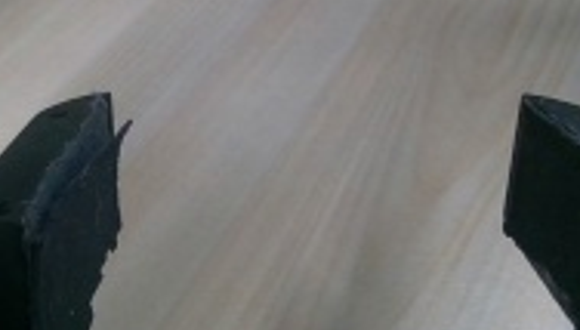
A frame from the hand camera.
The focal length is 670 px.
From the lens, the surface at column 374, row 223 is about 0.166 meters away.
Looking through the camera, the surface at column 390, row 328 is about 0.152 meters away.
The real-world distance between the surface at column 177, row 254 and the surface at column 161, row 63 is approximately 0.058 meters.
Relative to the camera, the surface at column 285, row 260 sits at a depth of 0.158 meters.
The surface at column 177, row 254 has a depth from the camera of 0.155 meters.
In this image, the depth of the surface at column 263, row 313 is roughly 0.150 meters.
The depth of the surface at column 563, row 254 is 0.092 meters.
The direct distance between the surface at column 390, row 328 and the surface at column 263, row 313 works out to 0.028 meters.
